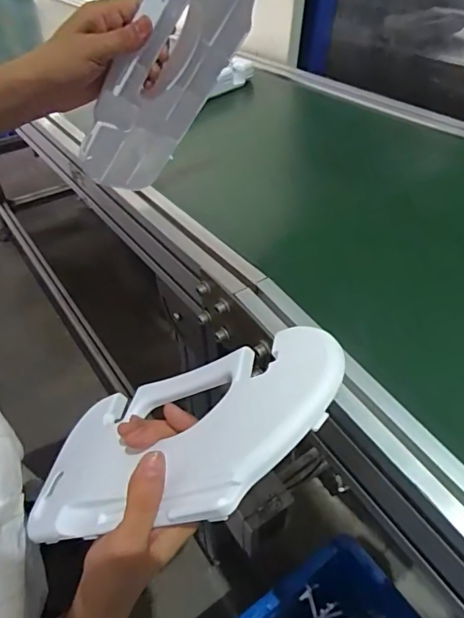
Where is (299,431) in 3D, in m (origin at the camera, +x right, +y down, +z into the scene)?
(0.037, 0.066, 0.252)

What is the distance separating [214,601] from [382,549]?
1.698 feet

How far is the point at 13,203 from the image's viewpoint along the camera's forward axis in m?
2.37

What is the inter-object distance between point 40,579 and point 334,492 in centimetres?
125.1

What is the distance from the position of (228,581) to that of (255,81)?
4.308 ft

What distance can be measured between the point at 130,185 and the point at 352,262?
32.0cm

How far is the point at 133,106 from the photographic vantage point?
0.45 m

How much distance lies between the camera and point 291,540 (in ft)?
4.67

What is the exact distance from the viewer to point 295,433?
25.2cm

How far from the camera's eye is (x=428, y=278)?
0.65 metres

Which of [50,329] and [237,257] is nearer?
[237,257]

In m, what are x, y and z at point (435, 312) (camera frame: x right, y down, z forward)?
(0.282, 0.005, 0.648)

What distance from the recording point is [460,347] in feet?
2.09

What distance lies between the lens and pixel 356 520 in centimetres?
144.6

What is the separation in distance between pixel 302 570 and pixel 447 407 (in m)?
0.48

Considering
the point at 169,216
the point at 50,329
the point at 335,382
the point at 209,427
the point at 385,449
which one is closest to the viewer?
the point at 335,382

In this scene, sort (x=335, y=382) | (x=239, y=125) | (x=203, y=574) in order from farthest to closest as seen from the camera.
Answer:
(x=203, y=574) > (x=239, y=125) > (x=335, y=382)

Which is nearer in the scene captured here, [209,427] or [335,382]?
[335,382]

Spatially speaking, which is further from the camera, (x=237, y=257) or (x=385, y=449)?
(x=237, y=257)

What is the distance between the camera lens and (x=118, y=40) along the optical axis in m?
0.40

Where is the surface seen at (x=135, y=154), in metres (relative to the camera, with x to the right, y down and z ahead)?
(-0.104, -0.166, 0.503)

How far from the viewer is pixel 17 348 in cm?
211.8

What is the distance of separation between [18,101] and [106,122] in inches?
3.08
